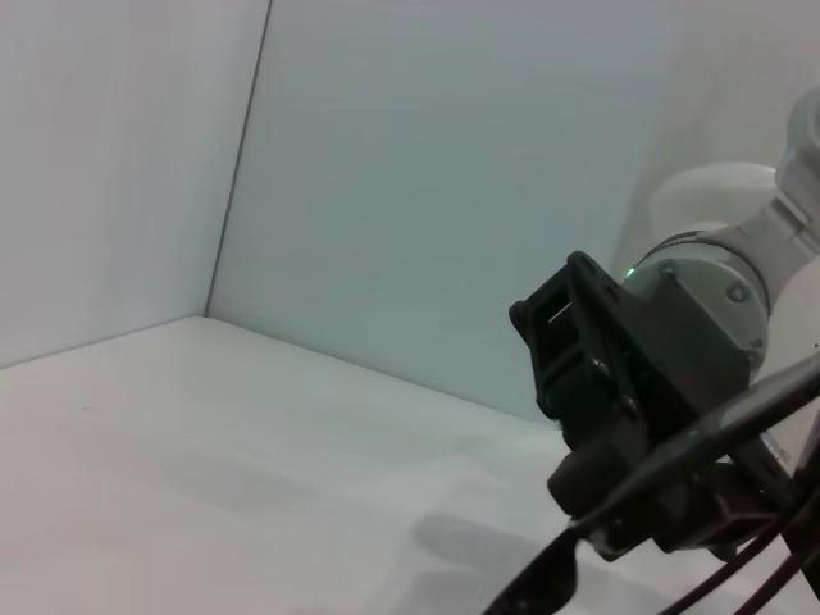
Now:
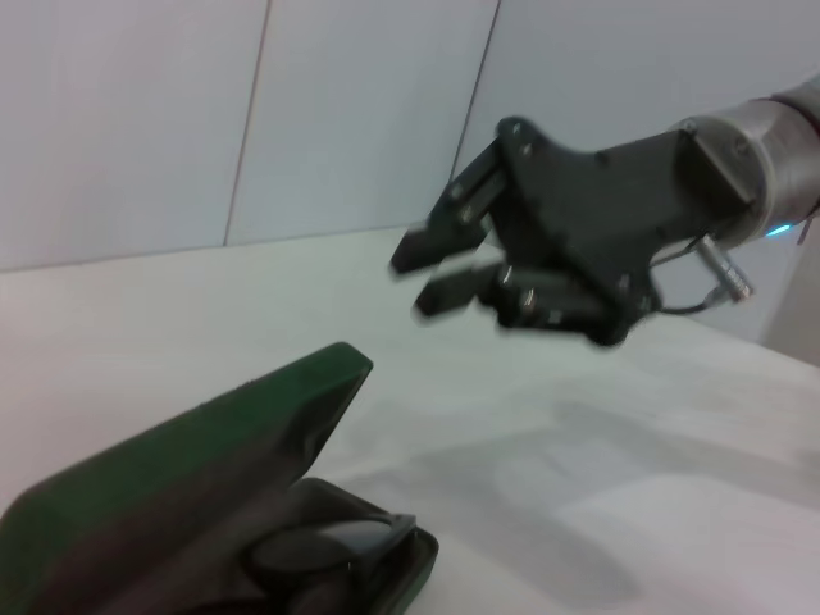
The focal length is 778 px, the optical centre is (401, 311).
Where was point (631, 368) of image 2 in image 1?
[438, 495]
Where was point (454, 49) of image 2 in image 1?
[208, 120]
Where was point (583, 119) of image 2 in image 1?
[360, 197]
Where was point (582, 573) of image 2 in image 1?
out of view
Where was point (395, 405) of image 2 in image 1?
out of view
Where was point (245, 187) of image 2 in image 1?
out of view
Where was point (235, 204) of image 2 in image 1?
out of view
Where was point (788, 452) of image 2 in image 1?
[618, 589]
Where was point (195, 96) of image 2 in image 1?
out of view
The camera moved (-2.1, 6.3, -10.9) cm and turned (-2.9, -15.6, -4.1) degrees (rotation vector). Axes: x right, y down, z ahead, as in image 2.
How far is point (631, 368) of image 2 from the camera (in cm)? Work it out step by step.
In image 1: (438, 495)
Lens distortion: small
With the camera's turn undone = (438, 495) rotated by (2.9, 15.6, 4.1) degrees = (644, 472)
Parallax in y = 472 - 368 = 104 px
Pixels from centre = 472 - 311 = 161 px
Depth = (focal length × move down - pixels from centre × move ahead) / parallax = (778 × 6.3 - 161 × (-10.9)) / 104 = (4901.4 - (-1754.9)) / 104 = 6656.3 / 104 = 64.0 cm
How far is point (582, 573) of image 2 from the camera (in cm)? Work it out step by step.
In image 1: out of view, so can't triangulate
Estimated depth ≈ 34.5 cm
